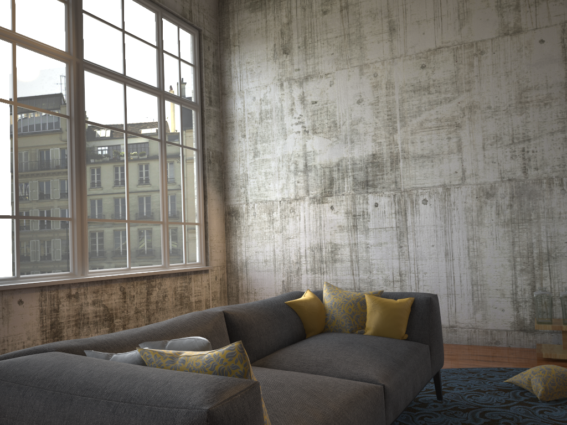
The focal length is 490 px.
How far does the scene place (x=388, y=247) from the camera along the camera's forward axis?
6.13m

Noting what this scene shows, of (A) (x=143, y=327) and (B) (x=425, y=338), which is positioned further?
(B) (x=425, y=338)

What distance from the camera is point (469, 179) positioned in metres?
5.70

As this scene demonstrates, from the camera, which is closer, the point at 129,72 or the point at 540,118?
the point at 540,118

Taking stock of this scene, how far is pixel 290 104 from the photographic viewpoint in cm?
678

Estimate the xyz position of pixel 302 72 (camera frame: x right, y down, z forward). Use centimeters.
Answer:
(25, -213, 671)

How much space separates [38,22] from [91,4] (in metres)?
0.79

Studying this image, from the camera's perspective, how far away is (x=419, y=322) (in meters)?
3.49

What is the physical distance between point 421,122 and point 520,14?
5.06ft

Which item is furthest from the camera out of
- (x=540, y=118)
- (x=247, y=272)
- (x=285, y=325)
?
(x=247, y=272)

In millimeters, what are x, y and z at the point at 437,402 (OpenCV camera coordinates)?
(1159, 1310, 3688)

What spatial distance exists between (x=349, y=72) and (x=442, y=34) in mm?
1203

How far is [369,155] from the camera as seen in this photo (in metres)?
6.26

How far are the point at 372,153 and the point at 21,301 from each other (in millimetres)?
4255

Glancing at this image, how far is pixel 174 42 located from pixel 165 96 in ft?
2.70

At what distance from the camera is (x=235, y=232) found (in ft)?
23.5

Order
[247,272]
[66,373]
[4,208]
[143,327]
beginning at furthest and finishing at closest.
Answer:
[247,272]
[4,208]
[143,327]
[66,373]

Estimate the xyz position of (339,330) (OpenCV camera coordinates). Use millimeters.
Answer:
(405, 741, 3570)

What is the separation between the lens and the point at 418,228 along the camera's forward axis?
19.6ft

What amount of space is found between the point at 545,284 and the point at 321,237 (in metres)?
2.67

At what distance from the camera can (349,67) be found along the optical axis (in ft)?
21.0

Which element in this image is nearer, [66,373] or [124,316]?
[66,373]

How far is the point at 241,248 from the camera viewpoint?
23.3ft
